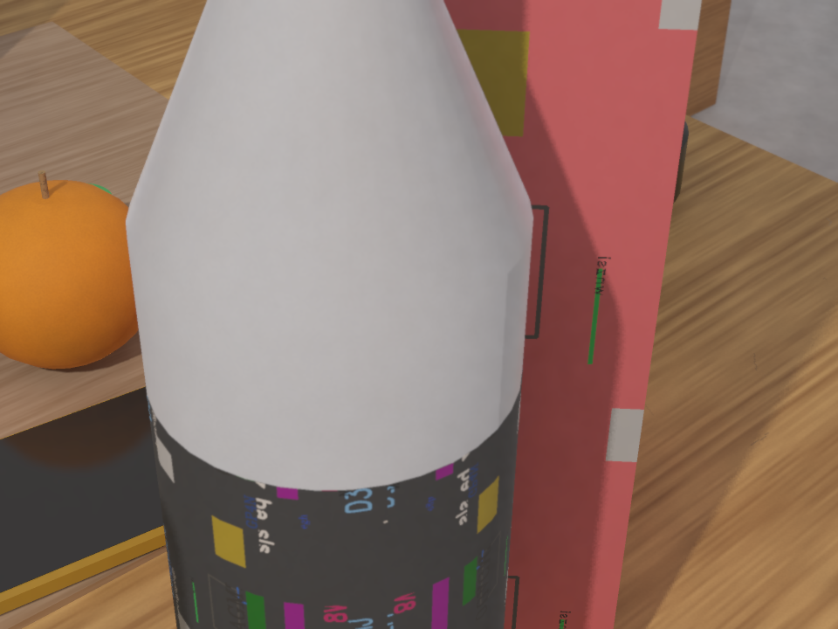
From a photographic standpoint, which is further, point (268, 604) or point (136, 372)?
point (136, 372)

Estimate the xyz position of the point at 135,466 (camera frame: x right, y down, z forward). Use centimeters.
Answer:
(-9.4, 5.0, 46.2)

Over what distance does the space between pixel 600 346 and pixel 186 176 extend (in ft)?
0.41

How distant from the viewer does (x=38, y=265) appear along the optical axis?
1.560 feet

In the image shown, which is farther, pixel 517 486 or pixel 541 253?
pixel 517 486

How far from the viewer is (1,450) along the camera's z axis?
1.534ft

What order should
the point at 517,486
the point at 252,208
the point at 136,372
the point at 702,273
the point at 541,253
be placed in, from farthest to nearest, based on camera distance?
the point at 702,273
the point at 136,372
the point at 517,486
the point at 541,253
the point at 252,208

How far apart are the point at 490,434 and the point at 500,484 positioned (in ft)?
0.06

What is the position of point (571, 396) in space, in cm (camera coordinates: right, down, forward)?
(3.7, 2.0, 33.5)

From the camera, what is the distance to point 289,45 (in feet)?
0.73

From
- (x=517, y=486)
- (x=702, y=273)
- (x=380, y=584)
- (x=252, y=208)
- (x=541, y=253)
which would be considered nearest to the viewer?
(x=252, y=208)

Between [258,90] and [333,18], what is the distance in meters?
0.02

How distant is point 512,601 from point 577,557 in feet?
0.08

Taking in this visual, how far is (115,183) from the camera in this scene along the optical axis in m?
0.63

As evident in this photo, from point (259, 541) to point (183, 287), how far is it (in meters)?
0.06

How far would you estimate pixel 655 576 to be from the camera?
17.34 inches

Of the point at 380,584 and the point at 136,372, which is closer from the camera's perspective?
the point at 380,584

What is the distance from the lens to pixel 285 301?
230mm

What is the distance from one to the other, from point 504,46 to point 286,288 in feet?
0.27

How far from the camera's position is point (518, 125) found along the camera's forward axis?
293mm

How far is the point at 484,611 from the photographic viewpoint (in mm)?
295

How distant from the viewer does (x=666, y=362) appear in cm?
53.0

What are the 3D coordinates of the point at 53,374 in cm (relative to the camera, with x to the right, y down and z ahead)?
(-13.5, 2.2, 51.5)
